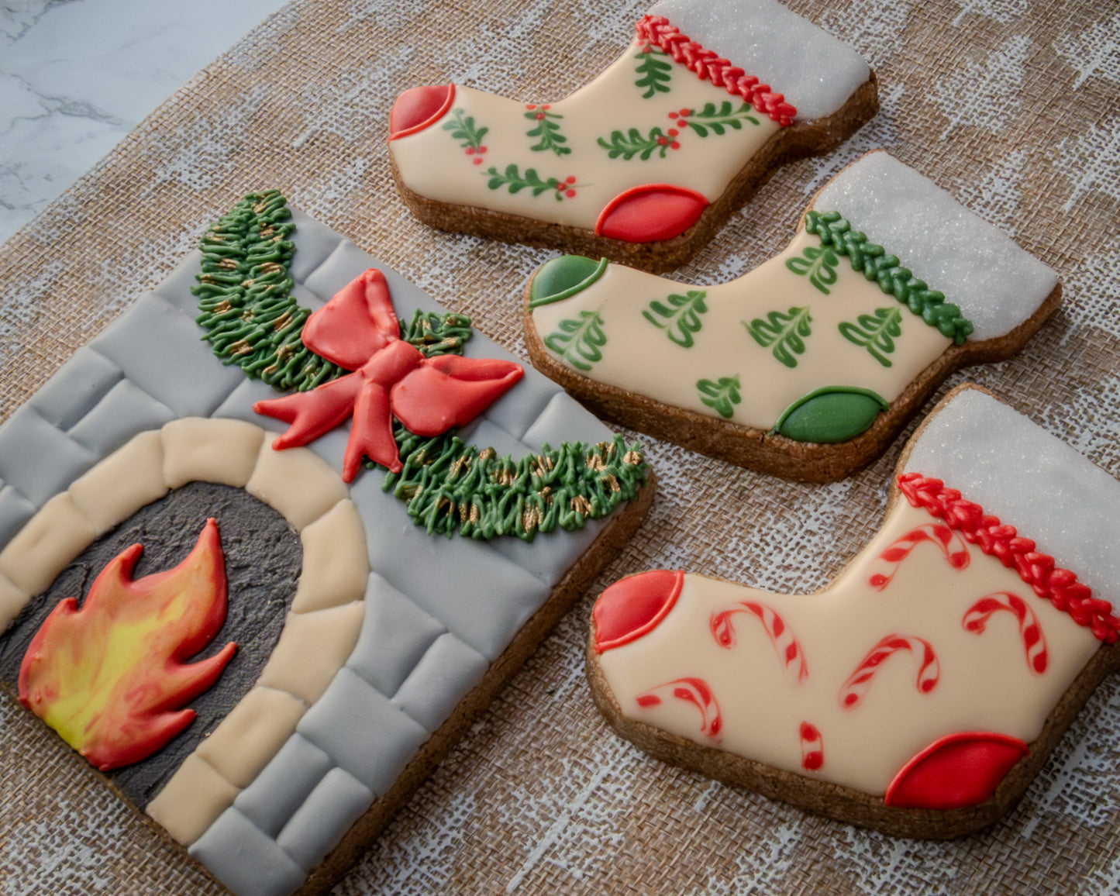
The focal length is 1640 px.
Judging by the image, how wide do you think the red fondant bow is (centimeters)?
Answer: I'd say 4.4 centimetres.
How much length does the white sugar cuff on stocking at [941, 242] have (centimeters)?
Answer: About 4.2 centimetres.
